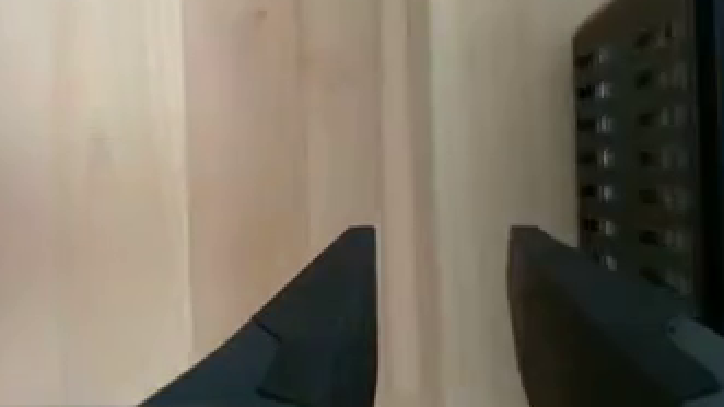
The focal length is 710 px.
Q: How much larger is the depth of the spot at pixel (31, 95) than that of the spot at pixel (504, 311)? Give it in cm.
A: Roughly 10.1 centimeters
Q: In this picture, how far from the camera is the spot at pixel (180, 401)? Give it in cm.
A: Roughly 6.0 centimeters
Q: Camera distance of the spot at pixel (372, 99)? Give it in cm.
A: Roughly 30.3 centimeters
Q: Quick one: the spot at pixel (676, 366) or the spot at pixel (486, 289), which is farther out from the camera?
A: The spot at pixel (486, 289)
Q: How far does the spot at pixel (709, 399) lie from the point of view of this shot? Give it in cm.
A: Roughly 6.1 centimeters
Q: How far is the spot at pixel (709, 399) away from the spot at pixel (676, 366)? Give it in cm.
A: Roughly 0.6 centimeters
